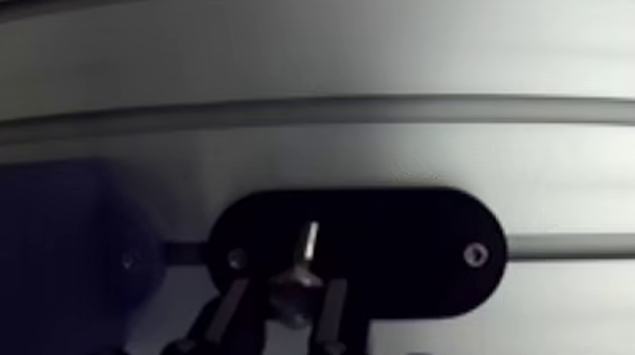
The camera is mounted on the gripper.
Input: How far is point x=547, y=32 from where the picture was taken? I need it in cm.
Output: 21.1cm.
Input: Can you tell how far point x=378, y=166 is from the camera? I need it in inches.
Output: 8.7in.
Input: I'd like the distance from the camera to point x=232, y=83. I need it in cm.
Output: 22.6cm.
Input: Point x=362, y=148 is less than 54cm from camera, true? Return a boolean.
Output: True
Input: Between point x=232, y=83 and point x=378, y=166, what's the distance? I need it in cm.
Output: 6.0cm.
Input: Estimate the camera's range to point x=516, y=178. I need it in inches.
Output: 8.5in.
